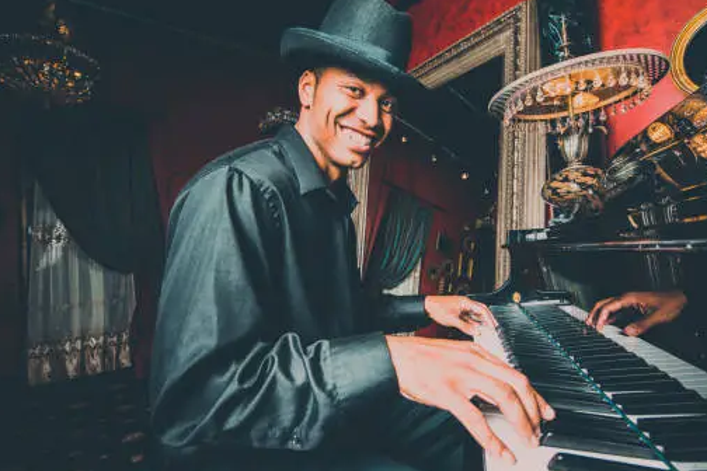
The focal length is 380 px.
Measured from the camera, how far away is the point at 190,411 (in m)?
0.75

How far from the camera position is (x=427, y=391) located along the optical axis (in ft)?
2.25

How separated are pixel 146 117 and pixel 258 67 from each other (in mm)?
2317

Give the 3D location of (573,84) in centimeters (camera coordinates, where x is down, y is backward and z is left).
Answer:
(-103, -256, -152)

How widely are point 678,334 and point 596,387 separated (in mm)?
393

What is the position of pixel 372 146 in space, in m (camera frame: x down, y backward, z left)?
(-0.33, -1.44, -0.08)

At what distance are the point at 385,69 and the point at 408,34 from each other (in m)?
0.38

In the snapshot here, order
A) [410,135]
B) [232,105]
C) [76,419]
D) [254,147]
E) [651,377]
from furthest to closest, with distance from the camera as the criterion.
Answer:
[410,135]
[232,105]
[76,419]
[254,147]
[651,377]

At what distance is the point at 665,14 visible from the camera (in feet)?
9.56

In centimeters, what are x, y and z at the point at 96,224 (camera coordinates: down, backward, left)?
(-14, -628, 396)

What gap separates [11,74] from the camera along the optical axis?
175 inches

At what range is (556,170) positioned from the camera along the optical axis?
3258 millimetres

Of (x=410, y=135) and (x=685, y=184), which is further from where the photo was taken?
(x=410, y=135)

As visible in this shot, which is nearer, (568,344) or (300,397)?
(300,397)

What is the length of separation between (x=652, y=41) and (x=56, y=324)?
26.0ft

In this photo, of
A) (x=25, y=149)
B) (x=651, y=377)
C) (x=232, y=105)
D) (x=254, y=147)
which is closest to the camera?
(x=651, y=377)

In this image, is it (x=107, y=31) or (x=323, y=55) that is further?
(x=107, y=31)

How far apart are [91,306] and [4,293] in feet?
3.26

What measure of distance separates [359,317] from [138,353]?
5864mm

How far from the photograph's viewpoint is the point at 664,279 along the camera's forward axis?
109cm

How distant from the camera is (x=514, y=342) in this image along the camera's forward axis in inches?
53.7

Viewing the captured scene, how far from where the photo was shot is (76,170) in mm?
6103

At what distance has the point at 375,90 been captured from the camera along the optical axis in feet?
4.52
